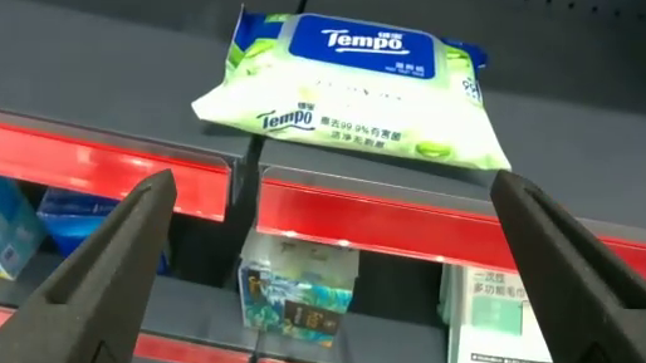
Q: what is distance of the wipes pack @ [358, 86] to the camera
A: 258 mm
Q: depth from camera for the surface at [1, 112]
A: 270 mm
Q: Which is closer: the surface at [616, 103], the surface at [488, 279]?
A: The surface at [616, 103]
Q: Compute the norm of the vector from the surface at [488, 279] to the wipes pack @ [358, 86].
A: 433 mm
